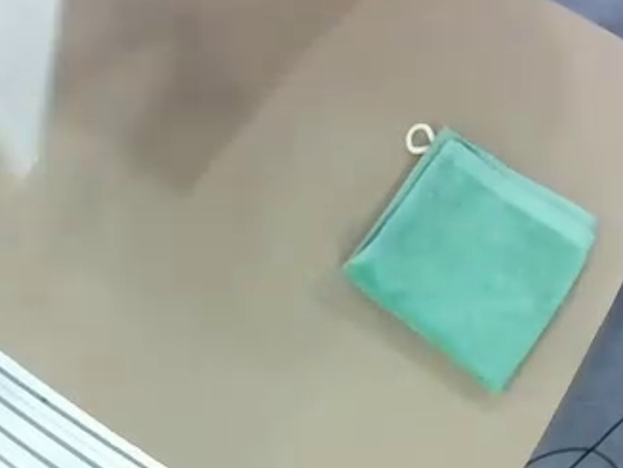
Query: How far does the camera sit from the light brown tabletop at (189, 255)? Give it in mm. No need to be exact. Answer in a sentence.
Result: The light brown tabletop at (189, 255) has a depth from the camera of 635 mm.
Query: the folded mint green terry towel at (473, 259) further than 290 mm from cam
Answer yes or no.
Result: yes
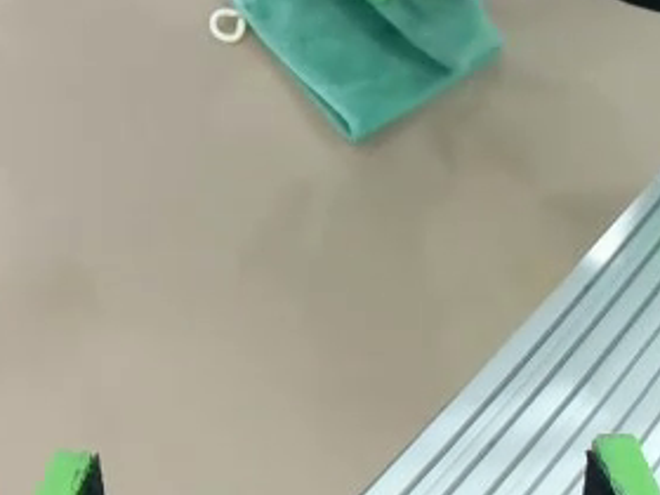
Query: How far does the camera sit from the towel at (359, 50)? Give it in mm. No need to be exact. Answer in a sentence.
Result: The towel at (359, 50) has a depth from the camera of 712 mm.
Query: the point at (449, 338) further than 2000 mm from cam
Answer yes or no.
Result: no
